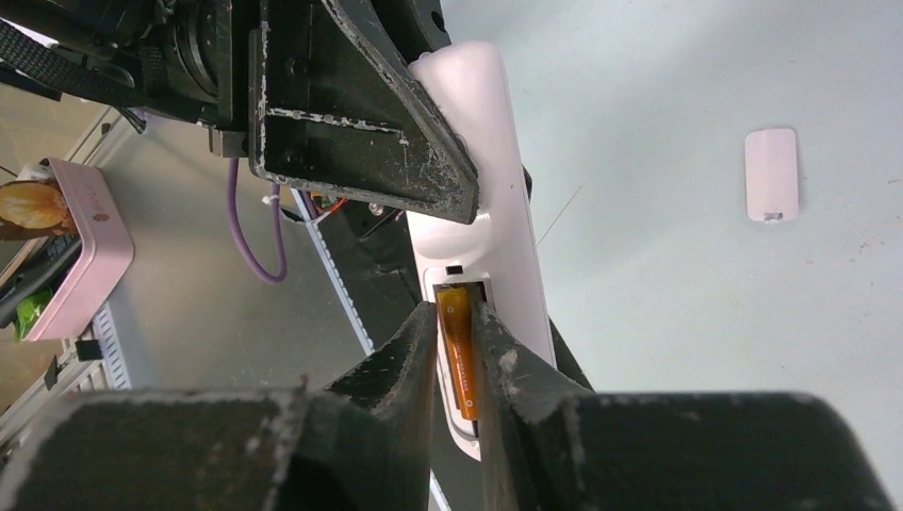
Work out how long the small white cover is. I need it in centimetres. It's about 6.1cm long.
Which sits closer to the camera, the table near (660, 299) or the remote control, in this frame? Looks like the remote control.
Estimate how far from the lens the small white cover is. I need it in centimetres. About 29.0cm.
